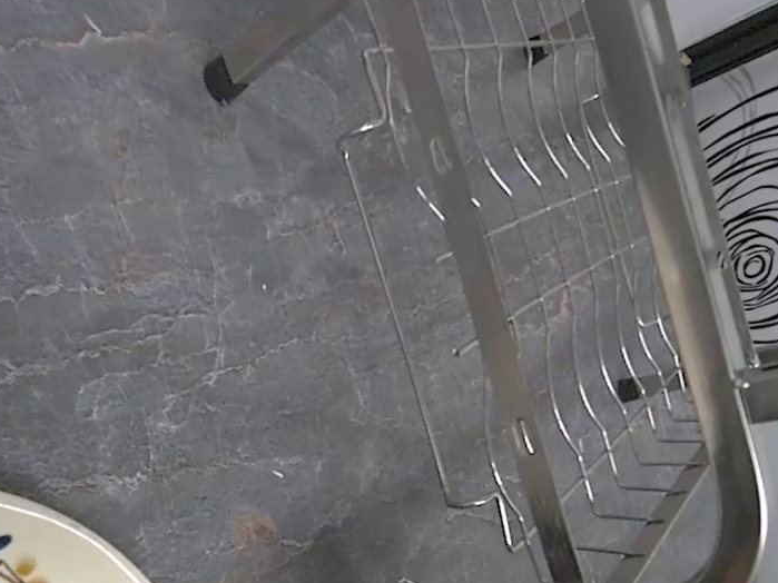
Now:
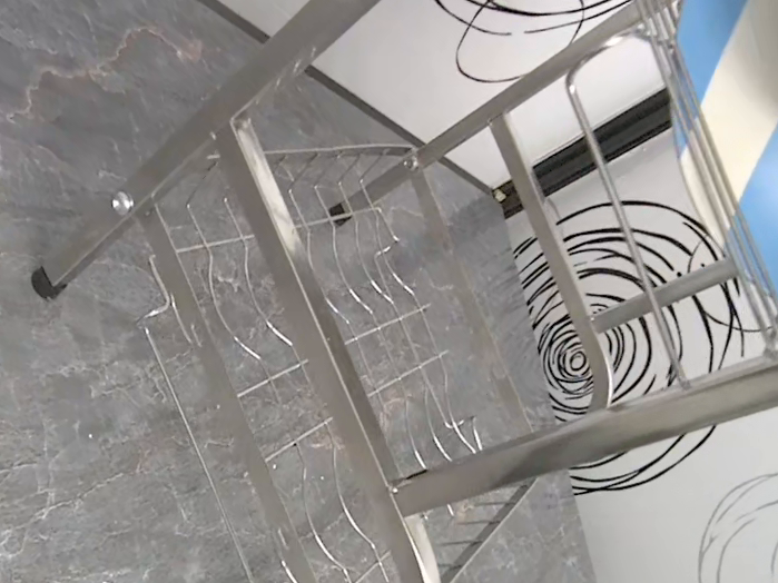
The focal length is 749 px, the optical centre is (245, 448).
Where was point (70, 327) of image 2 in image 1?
[245, 144]
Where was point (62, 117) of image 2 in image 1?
out of view
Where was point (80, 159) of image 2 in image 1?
out of view
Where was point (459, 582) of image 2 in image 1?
[625, 507]
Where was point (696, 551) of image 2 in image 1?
out of view
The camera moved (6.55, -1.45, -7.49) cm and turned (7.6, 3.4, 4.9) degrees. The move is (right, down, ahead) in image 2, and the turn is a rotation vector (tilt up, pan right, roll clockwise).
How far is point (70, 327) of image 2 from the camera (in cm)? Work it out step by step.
In image 1: (245, 144)
Lens distortion: small, but non-square pixels can throw off triangulation
Depth by eye ≈ 39.7 cm
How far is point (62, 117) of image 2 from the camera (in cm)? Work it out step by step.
In image 1: out of view, so can't triangulate
Depth by eye ≈ 43.4 cm
